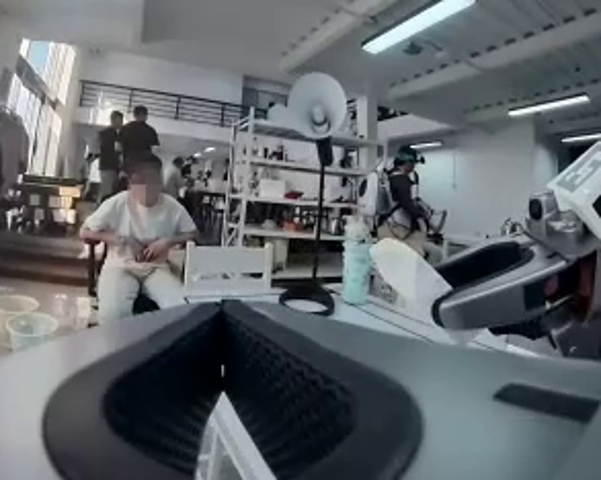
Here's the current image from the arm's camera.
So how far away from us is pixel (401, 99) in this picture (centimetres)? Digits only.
460.5
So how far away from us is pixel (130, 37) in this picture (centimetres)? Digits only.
263.5
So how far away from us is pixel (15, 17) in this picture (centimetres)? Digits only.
188.5
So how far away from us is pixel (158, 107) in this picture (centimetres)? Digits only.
412.3
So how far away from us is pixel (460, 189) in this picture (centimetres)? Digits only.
538.1
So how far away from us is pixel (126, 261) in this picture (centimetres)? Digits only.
151.7
